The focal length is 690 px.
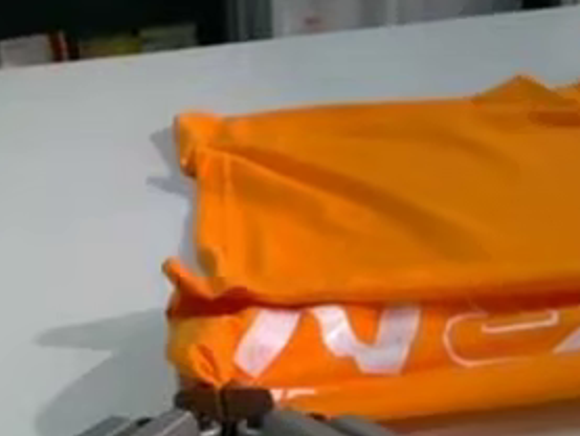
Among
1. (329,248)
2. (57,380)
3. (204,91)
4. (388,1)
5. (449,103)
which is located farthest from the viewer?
(388,1)

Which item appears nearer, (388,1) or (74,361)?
(74,361)

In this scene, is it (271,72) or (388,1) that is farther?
(388,1)

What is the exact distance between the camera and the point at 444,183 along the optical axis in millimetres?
388

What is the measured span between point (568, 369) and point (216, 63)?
1.464 ft

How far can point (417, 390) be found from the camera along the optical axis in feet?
0.781

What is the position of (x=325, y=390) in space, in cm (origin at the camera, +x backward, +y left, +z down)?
(-24.1, -1.2, 6.0)

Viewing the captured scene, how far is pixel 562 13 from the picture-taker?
2.308ft

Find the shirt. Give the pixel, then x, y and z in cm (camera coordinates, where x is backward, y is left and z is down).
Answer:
(516, 219), at (-35.3, -10.8, 0.1)

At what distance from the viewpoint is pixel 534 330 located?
0.271 m

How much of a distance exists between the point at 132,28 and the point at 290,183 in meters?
1.613

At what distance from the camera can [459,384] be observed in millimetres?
240

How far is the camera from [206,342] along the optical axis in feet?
0.826

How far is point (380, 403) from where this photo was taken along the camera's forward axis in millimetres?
234

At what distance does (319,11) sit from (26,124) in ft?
3.985

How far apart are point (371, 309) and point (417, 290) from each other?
2.0 centimetres

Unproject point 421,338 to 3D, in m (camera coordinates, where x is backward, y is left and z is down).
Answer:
(-0.268, -0.049, 0.045)

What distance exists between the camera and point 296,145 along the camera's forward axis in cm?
42.6
